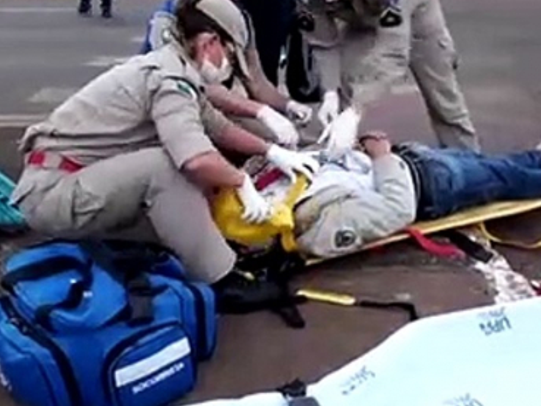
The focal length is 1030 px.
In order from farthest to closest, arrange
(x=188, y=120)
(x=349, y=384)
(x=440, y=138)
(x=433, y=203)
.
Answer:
(x=440, y=138), (x=433, y=203), (x=188, y=120), (x=349, y=384)

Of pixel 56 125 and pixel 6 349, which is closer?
pixel 6 349

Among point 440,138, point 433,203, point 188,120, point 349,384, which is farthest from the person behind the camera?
point 440,138

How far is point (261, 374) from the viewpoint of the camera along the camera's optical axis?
3184 millimetres

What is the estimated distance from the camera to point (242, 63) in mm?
3977

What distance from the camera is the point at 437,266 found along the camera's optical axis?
3959 millimetres

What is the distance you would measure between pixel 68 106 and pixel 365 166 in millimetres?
1174

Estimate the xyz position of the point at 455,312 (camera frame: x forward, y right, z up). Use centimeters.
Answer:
(323, 58, -35)

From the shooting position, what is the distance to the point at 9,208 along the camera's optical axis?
421cm

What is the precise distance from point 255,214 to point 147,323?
84 centimetres

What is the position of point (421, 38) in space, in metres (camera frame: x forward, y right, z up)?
(4.65, 0.69, 0.75)

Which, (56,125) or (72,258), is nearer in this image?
(72,258)

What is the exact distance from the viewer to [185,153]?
10.8 ft

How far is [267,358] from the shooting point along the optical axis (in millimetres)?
3284

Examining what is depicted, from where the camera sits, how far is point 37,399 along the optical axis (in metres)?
2.95

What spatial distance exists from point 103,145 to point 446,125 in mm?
1931

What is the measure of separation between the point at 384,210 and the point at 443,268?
1.09ft

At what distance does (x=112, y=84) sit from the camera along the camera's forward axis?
11.3 ft

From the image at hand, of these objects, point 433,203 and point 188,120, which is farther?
point 433,203

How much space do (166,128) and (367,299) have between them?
97 cm

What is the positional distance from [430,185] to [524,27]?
708 cm

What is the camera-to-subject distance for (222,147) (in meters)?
3.85

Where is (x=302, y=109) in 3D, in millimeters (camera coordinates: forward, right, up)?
(4447, 139, 405)
